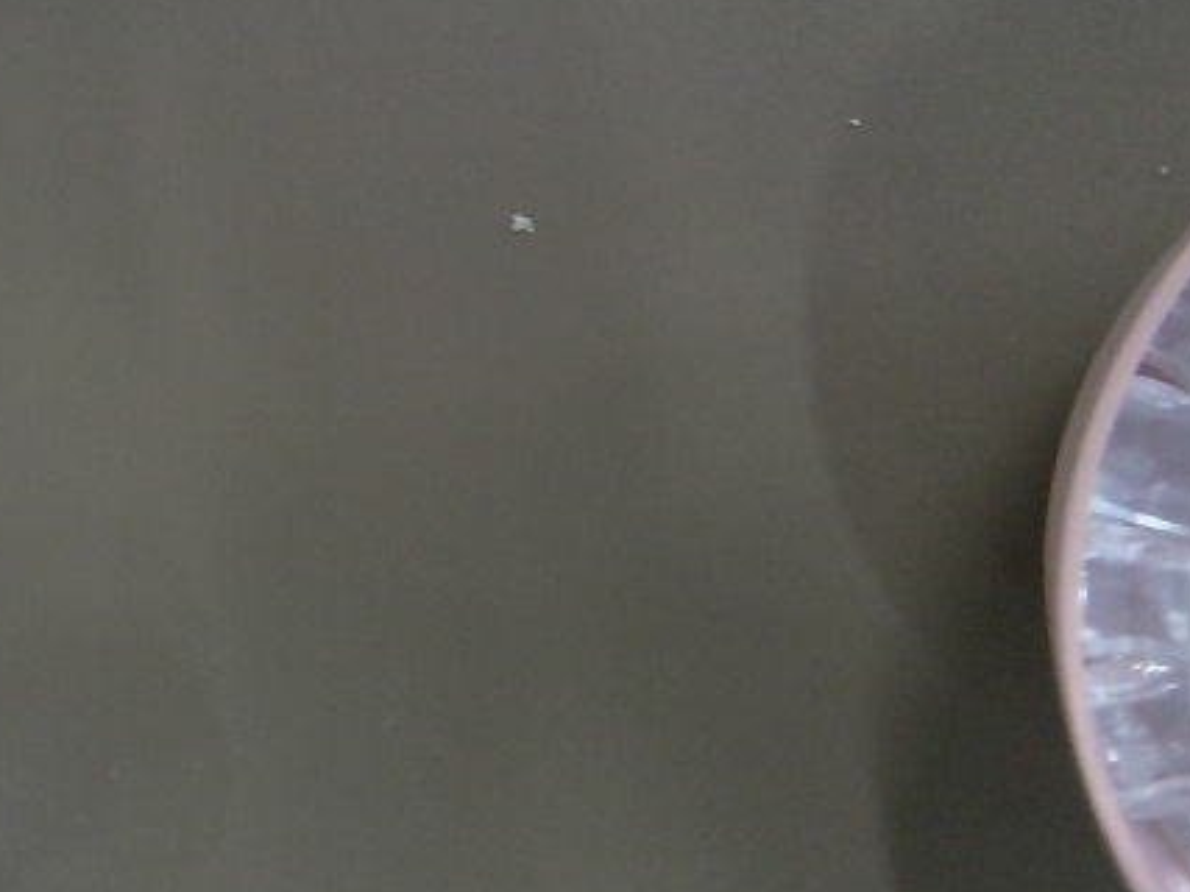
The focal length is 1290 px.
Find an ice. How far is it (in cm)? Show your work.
Position in the image: (1163, 464)
Edges: (1144, 525), (1187, 395)
Size in pixels = sqrt((1187 - 1144)^2 + (525 - 395)^2) = 137 px
True size: about 2.6 cm
Depth = focal length * true size / size in pixels = 1290 * 2.6 / 137 = 24.5 cm
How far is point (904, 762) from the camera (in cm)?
31.4
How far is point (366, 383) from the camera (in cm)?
33.9
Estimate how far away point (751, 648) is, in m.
0.321
